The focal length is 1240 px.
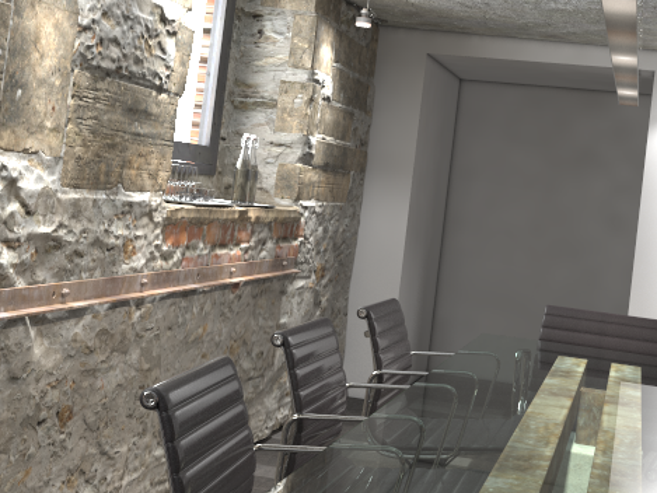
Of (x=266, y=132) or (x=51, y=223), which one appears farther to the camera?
(x=266, y=132)

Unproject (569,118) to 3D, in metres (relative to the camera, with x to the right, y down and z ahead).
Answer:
(1.61, -0.86, 8.21)

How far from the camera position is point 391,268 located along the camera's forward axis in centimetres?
715

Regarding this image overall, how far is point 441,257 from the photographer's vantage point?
845cm

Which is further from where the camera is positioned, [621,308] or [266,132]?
[621,308]

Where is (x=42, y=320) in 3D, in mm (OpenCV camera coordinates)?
(-791, 201, 3528)

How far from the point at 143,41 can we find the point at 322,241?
269cm

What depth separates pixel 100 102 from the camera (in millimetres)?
3662

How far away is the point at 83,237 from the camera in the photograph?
366 centimetres

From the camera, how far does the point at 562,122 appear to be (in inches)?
324

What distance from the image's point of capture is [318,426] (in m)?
3.21

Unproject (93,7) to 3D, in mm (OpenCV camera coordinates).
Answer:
(-660, -672, 3492)

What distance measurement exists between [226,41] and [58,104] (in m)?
2.36

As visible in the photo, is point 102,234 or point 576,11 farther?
point 576,11

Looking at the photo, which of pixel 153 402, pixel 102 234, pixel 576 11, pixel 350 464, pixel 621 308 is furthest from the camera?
pixel 621 308

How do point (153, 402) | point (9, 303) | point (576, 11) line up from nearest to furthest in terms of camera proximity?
1. point (153, 402)
2. point (9, 303)
3. point (576, 11)

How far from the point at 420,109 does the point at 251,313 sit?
7.24 feet

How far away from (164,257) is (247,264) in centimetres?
87

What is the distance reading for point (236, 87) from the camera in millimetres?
5908

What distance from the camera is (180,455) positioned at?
6.97ft

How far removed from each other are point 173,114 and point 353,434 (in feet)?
6.36

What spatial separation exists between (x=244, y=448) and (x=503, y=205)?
6.02m

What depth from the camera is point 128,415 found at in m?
4.20
